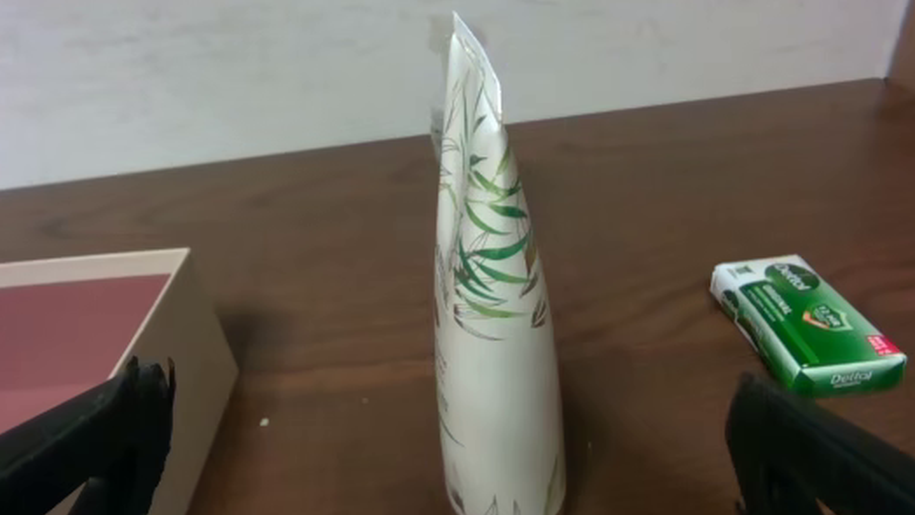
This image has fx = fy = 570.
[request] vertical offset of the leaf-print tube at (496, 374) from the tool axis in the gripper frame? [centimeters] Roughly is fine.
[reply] Down by 5 cm.
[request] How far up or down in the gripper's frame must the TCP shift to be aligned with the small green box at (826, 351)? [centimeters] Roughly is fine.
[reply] Down by 11 cm.
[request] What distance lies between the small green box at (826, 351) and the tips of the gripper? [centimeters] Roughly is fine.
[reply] Around 26 cm.
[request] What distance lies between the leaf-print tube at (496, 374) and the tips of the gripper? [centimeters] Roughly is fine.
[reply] Around 9 cm.
